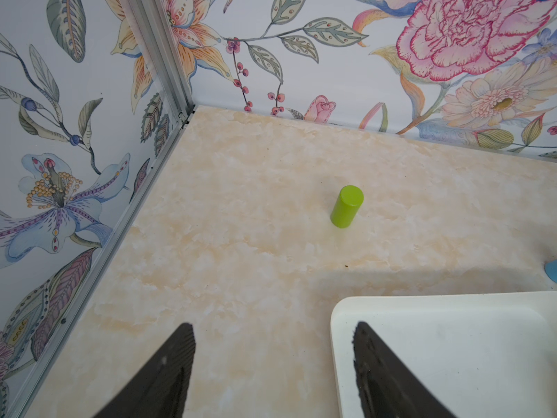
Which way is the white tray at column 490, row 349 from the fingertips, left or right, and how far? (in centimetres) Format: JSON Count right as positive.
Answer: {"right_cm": 23.7}
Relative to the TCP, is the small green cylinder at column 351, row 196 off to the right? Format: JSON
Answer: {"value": true}
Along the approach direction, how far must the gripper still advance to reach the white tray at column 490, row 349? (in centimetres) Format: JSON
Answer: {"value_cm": 9.9}
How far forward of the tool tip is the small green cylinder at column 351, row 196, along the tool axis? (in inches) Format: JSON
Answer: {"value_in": 7.8}
